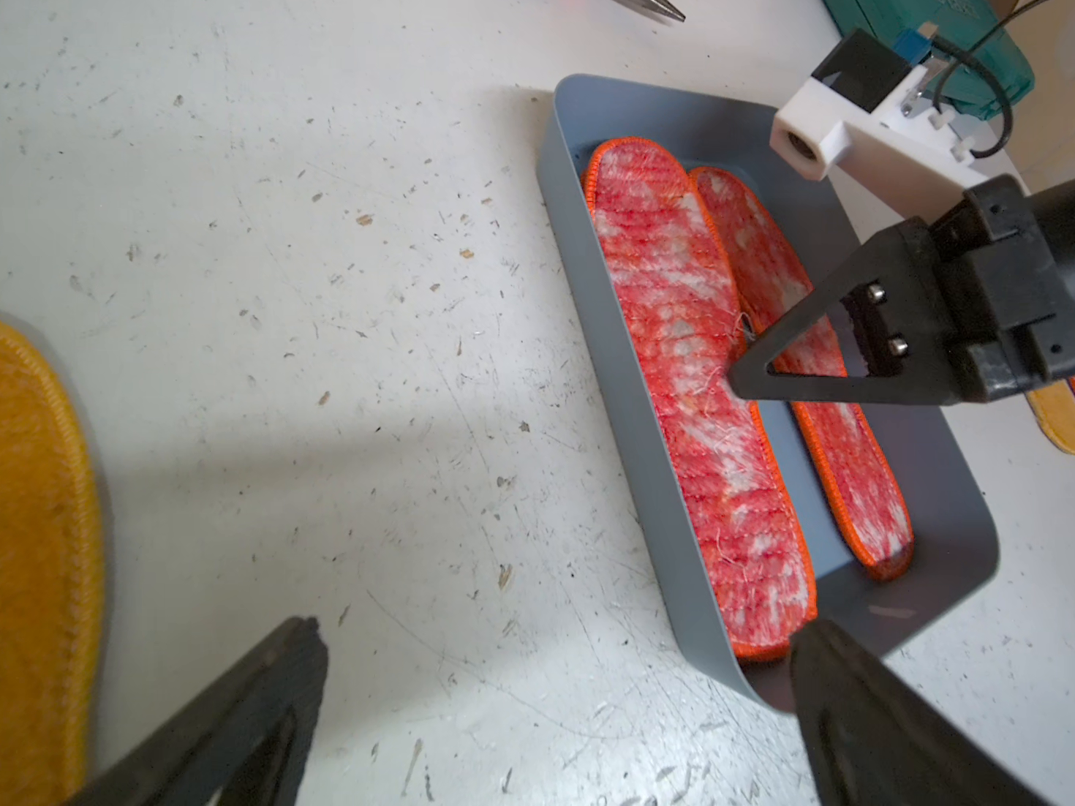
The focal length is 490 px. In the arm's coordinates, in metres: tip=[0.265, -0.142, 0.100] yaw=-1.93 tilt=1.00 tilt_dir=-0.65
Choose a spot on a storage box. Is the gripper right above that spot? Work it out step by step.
Storage box: pixel (556, 186)
Spot straight below the gripper: (457, 636)
Error right in the image ≈ 0.025 m
Error up in the image ≈ 0.181 m
Image right, in the arm's axes = (cos(yaw), sin(yaw)) = (cos(-1.93), sin(-1.93)) = (-0.352, -0.936)
Image up, in the arm's axes = (-sin(yaw), cos(yaw)) = (0.936, -0.352)
Move = error right * image right + error up * image up = 0.025 * (-0.352, -0.936) + 0.181 * (0.936, -0.352) = (0.161, -0.087) m
Target = tip + move = (0.265, -0.142) + (0.161, -0.087) = (0.426, -0.229) m
Length of the move = sqrt(0.161^2 + (-0.087)^2) = 0.183 m
Lined up (within 0.02 m)? 0.183 >= 0.02, so no
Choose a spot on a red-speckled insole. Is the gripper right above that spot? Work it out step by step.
Red-speckled insole: pixel (688, 399)
Spot straight below the gripper: (457, 636)
Error right in the image ≈ 0.089 m
Error up in the image ≈ 0.087 m
Image right, in the arm's axes = (cos(yaw), sin(yaw)) = (cos(-1.93), sin(-1.93)) = (-0.352, -0.936)
Image up, in the arm's axes = (-sin(yaw), cos(yaw)) = (0.936, -0.352)
Move = error right * image right + error up * image up = 0.089 * (-0.352, -0.936) + 0.087 * (0.936, -0.352) = (0.050, -0.114) m
Target = tip + move = (0.265, -0.142) + (0.050, -0.114) = (0.315, -0.256) m
Length of the move = sqrt(0.050^2 + (-0.114)^2) = 0.124 m
Lined up (within 0.02 m)? 0.124 >= 0.02, so no
